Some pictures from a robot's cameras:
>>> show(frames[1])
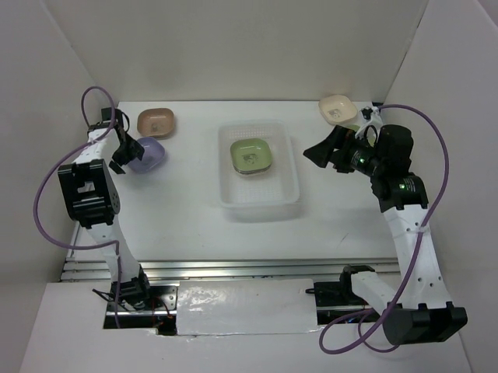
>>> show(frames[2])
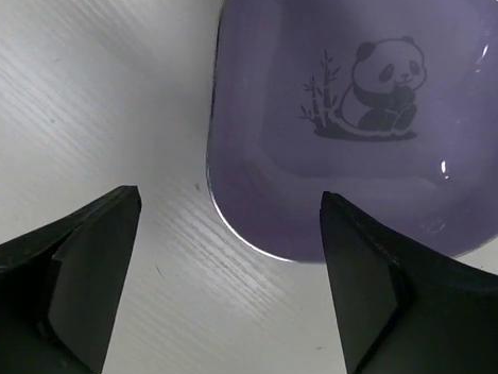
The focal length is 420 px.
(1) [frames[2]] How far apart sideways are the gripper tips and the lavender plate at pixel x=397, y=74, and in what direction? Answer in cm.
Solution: right: 7.5 cm
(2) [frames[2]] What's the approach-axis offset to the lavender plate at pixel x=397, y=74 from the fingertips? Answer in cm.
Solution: 6.5 cm
